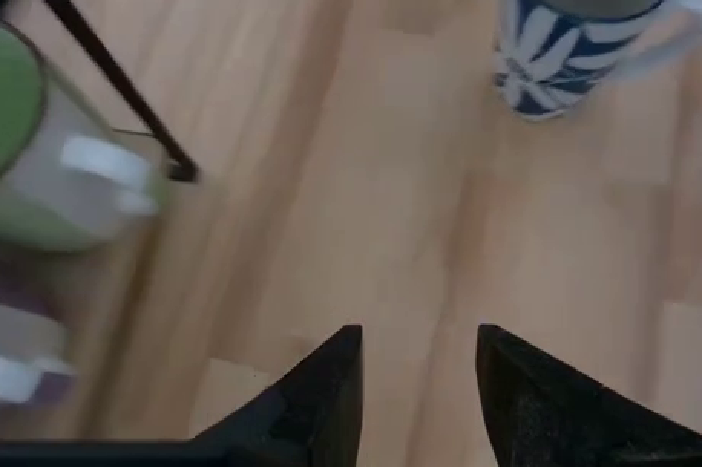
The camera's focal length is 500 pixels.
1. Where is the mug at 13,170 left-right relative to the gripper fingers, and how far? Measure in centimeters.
It's 15.3 cm left.
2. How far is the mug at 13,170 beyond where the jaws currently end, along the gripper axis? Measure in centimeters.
Roughly 9.4 cm.
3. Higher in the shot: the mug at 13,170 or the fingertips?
In the shot, the mug at 13,170 appears higher than the fingertips.
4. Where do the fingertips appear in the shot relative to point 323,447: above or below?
The fingertips appear above point 323,447 in the shot.
